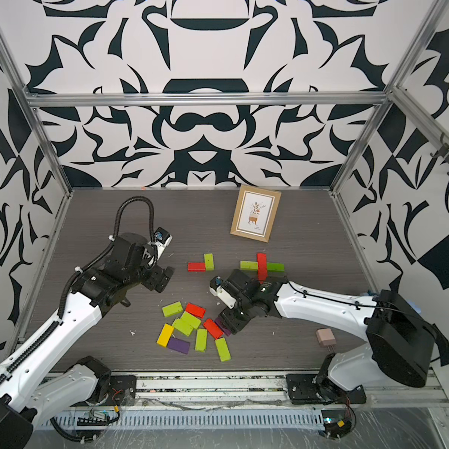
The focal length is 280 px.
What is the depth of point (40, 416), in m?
0.468
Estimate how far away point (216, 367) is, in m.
0.801
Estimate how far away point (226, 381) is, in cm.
78.0
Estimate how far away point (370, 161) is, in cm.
104.6
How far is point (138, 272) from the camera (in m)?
0.633
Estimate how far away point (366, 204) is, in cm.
107.5
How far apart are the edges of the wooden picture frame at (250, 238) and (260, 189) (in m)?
0.188
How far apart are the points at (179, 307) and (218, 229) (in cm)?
34.8
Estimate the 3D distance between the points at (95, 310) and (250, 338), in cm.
52.6
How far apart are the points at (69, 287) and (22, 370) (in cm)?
14.4
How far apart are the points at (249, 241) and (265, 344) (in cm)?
35.8
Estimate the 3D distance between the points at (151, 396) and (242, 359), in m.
0.269
